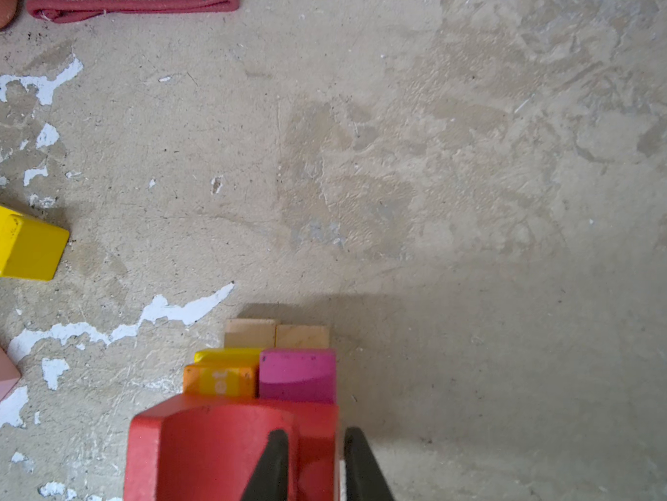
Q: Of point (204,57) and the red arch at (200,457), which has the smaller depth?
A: red arch at (200,457)
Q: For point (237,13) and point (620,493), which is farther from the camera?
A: point (237,13)
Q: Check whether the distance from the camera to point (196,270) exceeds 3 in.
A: Yes.
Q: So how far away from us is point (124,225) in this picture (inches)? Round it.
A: 7
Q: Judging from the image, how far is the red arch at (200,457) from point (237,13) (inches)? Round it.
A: 8
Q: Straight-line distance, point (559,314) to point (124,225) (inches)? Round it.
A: 9
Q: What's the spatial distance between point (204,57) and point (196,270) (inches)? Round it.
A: 5
